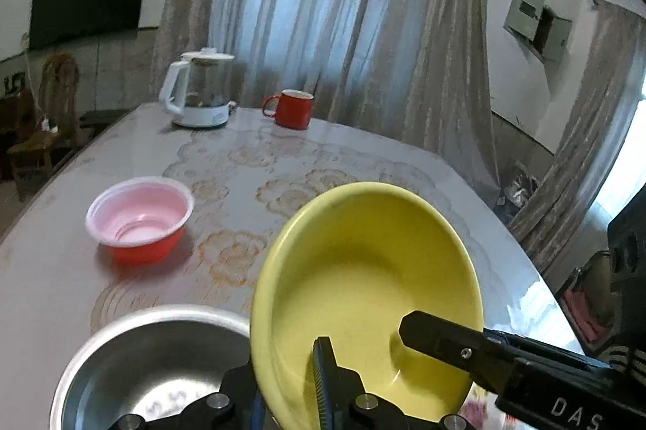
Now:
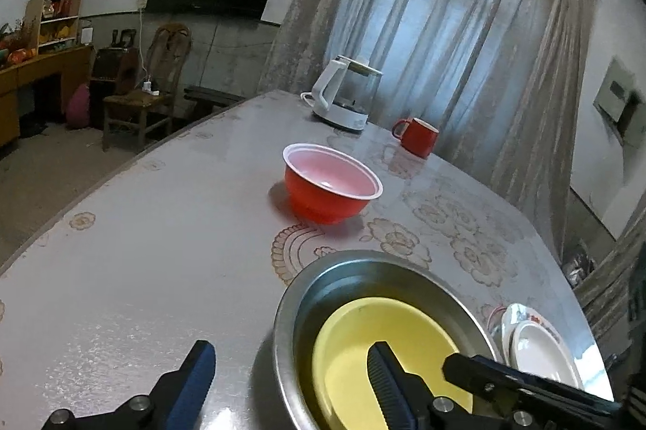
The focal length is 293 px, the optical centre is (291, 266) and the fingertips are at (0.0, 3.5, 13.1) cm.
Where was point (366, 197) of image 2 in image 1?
[171, 230]
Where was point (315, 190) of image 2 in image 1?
[111, 247]
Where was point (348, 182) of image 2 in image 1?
[162, 215]
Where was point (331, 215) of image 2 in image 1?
[145, 259]
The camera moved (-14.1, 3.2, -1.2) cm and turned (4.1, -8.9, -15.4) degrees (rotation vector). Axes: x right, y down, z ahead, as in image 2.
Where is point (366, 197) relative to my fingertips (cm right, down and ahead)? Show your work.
In image 1: (171, 230)
Lens distortion: too large to triangulate
Depth ~ 27.3 cm
Right of the camera ~ 7.3 cm
Down from the camera ~ -6.7 cm
Offset = (right, down, depth) - fingertips = (7.3, -6.7, 27.3) - (0.0, 3.5, 13.1) = (7.3, -10.2, 14.2) cm
If I closed now, would that point be between the fingertips? no
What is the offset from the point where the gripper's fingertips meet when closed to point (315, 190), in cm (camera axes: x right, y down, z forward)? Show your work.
In image 1: (111, 247)
Lens distortion: too large to triangulate
Depth ~ 26.8 cm
Right of the camera ~ 2.3 cm
Down from the camera ~ -7.2 cm
Offset = (right, down, depth) - fingertips = (2.3, -7.2, 26.8) - (0.0, 3.5, 13.1) = (2.3, -10.7, 13.7) cm
If I closed now, would that point be between the fingertips? no
